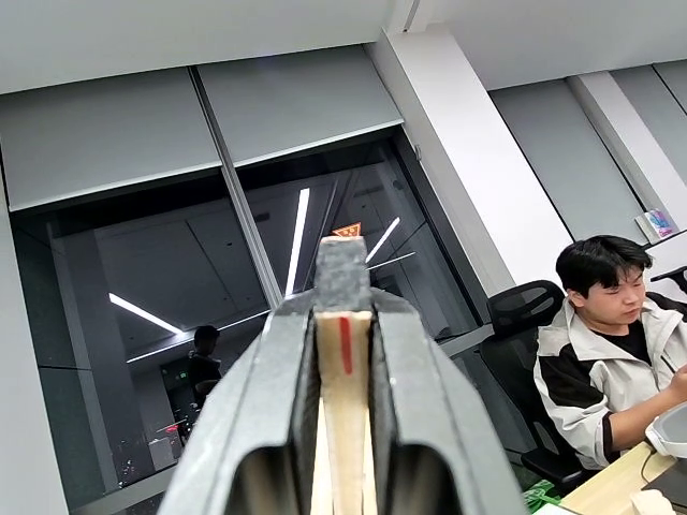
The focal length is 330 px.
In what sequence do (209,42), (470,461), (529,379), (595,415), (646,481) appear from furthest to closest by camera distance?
(209,42)
(529,379)
(595,415)
(646,481)
(470,461)

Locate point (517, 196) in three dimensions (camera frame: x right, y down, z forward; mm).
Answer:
(910, -416, 1698)

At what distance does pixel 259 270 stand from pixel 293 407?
163.4 centimetres

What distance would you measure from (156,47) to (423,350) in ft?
6.428

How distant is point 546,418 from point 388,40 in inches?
76.74

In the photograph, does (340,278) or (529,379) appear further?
(529,379)

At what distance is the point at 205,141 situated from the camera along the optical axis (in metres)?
1.650

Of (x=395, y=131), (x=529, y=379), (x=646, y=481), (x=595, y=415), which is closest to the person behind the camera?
(x=646, y=481)

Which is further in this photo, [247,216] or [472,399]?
[247,216]

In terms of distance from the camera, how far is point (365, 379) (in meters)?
0.086

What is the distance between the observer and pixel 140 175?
1.558 meters

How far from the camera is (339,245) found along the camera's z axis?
0.105 metres

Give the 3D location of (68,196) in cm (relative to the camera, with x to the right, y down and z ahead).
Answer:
(-124.7, -36.4, 147.9)

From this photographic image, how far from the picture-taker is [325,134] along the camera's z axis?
1788mm

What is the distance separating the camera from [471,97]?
5.876 ft

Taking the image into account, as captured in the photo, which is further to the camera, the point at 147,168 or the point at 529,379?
the point at 147,168

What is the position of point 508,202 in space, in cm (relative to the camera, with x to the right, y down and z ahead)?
(85.1, -38.5, 168.1)

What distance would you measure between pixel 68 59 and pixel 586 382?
2.281 metres

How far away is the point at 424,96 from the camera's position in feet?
5.698

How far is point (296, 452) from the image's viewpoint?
2.11 inches

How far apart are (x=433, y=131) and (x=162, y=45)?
1347mm

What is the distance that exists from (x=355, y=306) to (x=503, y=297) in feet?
4.708

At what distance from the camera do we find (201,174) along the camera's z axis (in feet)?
5.421
